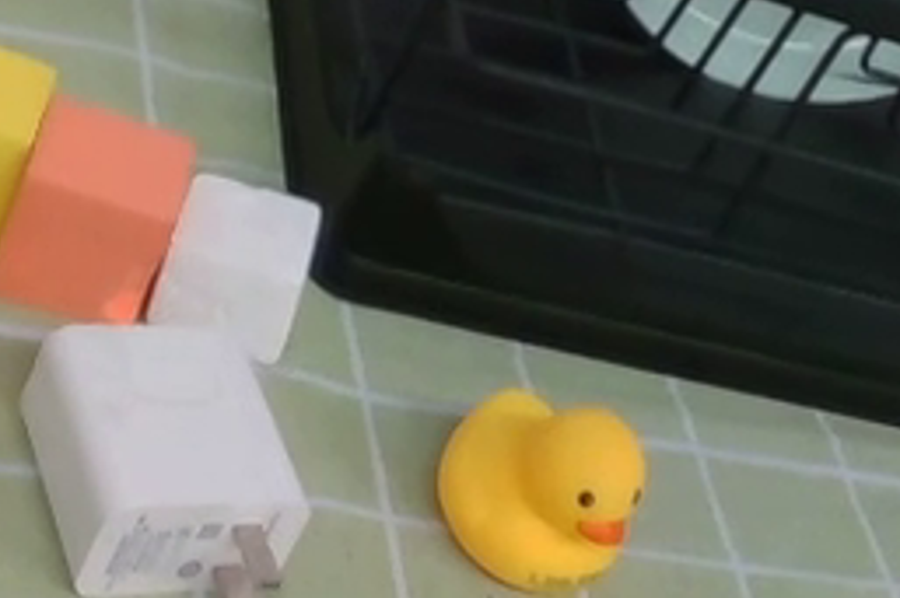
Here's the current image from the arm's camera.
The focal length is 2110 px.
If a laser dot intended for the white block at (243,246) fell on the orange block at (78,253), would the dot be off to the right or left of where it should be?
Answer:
Left
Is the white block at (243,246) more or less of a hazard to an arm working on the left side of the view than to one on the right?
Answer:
More
